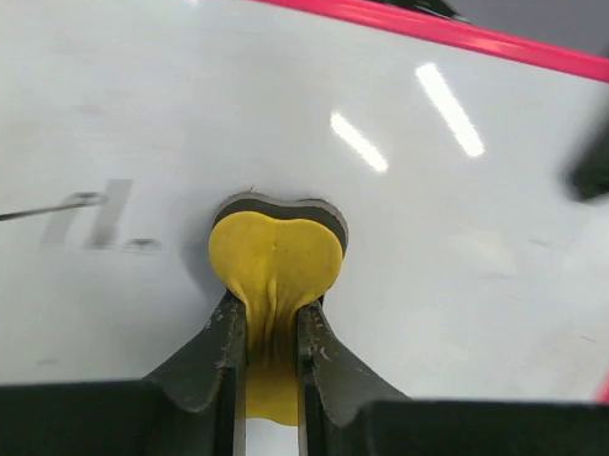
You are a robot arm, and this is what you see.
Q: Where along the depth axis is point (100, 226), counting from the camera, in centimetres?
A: 14.0 cm
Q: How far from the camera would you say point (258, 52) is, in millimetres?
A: 121 mm
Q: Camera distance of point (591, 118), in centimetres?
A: 13.8 cm
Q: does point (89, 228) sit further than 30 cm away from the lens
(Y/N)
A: N
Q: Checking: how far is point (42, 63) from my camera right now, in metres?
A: 0.123 m
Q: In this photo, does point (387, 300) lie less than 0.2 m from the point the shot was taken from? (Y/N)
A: Y
